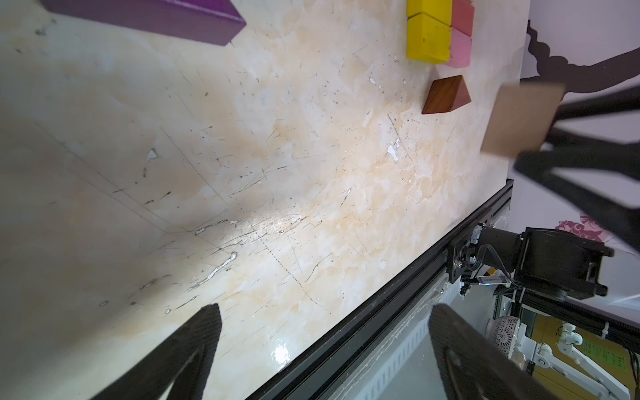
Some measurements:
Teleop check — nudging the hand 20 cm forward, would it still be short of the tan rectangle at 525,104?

No.

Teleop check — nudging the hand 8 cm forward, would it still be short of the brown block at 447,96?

Yes.

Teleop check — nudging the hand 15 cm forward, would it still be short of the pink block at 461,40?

Yes.

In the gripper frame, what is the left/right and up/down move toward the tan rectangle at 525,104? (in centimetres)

12 cm to the right, 7 cm up.

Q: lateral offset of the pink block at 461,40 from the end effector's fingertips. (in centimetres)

15 cm to the right.

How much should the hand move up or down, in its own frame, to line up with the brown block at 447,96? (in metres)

0.07 m up.

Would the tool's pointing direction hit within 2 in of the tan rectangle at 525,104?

No.

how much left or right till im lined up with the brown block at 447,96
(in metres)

0.13 m to the right.

